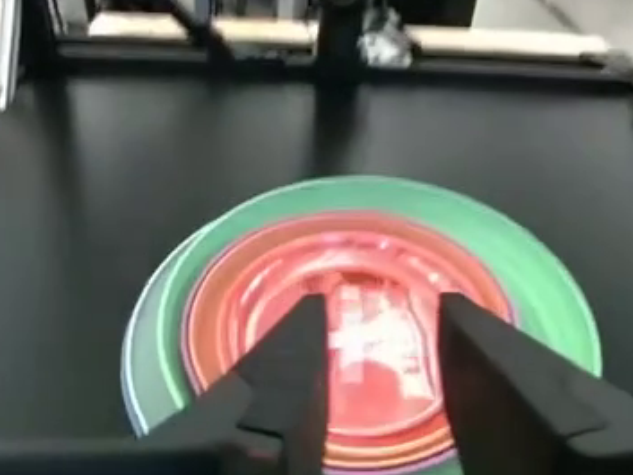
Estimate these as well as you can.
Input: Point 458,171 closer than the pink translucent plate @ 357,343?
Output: Nope
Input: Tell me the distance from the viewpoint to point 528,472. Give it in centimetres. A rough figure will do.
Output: The depth is 7 centimeters.
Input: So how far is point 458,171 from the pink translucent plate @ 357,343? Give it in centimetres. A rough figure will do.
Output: roughly 27 centimeters
